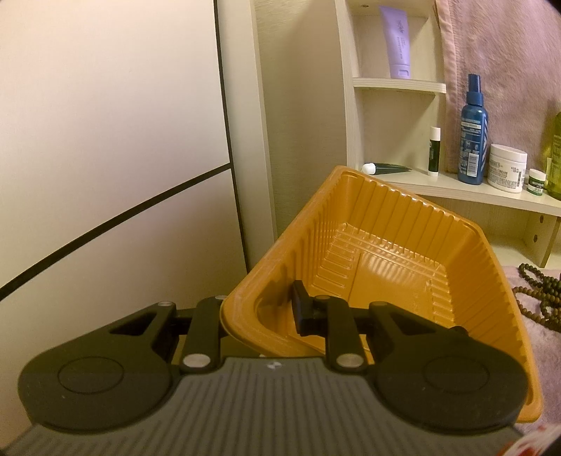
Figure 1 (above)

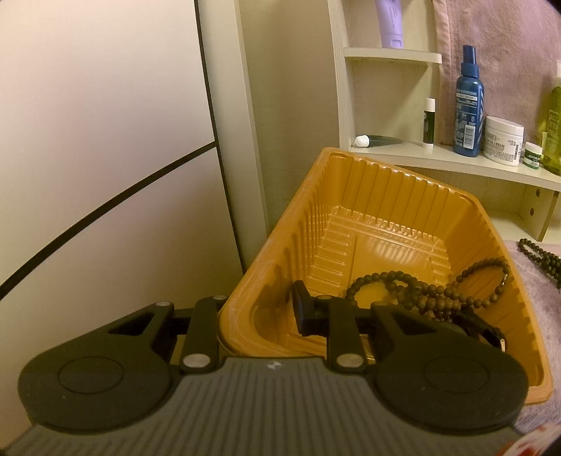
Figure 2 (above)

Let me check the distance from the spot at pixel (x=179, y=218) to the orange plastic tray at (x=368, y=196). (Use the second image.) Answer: 10.2 inches
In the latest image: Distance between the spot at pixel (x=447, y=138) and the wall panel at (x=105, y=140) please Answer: 17.6 inches
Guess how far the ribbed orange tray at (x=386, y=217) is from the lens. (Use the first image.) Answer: 11.9 inches
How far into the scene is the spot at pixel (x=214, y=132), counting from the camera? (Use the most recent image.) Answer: 15.9 inches
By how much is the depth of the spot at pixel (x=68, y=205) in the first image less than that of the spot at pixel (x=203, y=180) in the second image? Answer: 7.5 inches
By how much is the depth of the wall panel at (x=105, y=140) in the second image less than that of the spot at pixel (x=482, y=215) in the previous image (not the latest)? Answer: 4.0 inches
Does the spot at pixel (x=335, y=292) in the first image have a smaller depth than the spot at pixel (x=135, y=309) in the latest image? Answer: Yes
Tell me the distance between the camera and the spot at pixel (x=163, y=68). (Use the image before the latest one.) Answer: 10.9 inches
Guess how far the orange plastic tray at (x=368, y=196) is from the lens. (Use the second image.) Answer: 11.7 inches
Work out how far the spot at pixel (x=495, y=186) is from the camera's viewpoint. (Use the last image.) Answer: 12.4 inches
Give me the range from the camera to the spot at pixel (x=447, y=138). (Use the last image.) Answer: 12.2 inches
